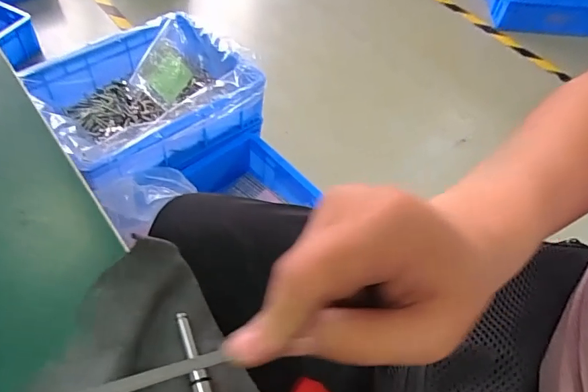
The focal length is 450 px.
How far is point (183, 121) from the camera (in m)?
0.846
